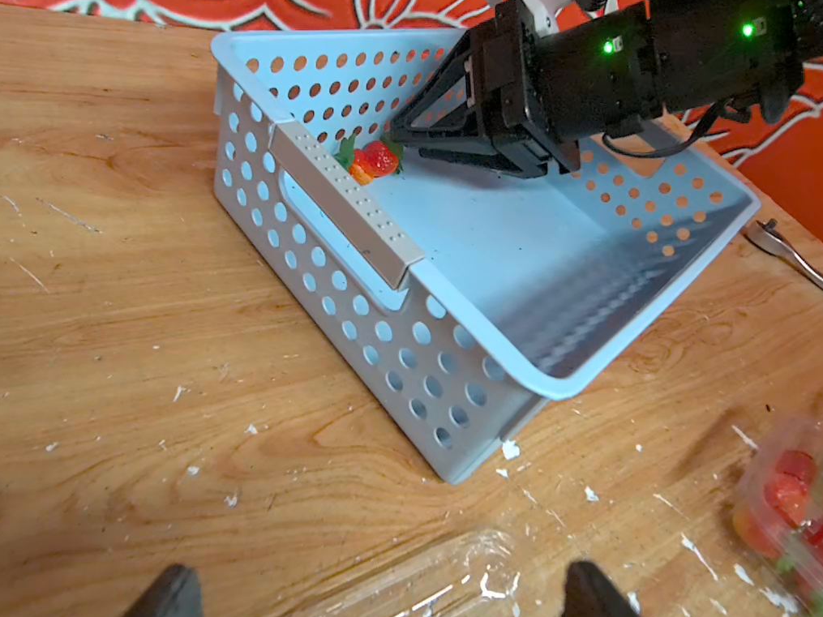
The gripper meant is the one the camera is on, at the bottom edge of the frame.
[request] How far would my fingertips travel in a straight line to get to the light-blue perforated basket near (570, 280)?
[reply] Approx. 30.2cm.
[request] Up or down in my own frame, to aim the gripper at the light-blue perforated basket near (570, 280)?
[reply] Down.
